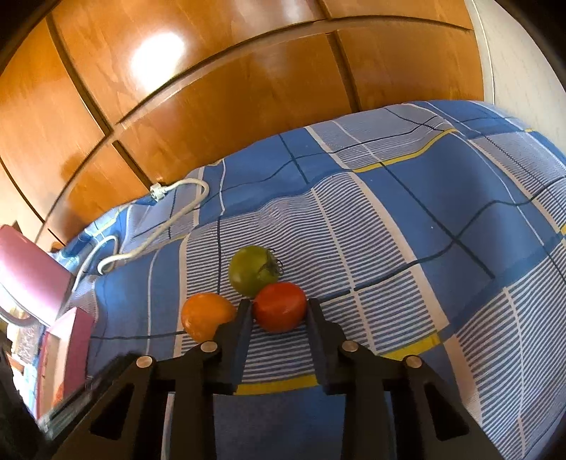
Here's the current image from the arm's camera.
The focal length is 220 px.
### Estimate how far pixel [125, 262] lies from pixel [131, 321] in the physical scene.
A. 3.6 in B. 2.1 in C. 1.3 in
A

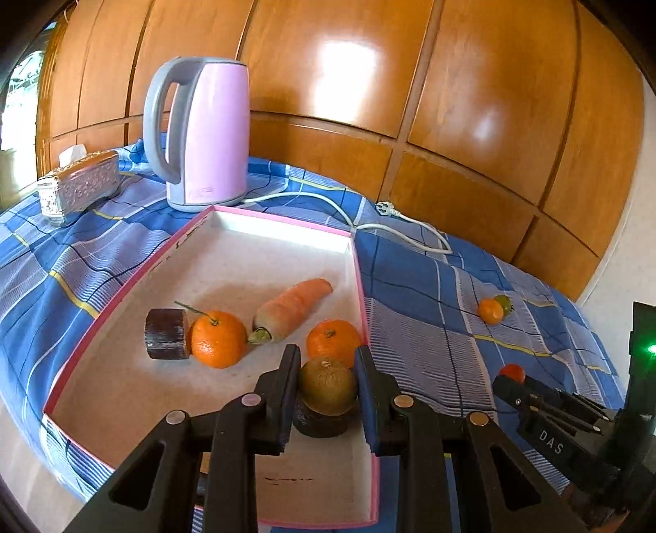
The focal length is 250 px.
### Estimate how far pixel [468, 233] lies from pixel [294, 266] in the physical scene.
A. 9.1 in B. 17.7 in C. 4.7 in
B

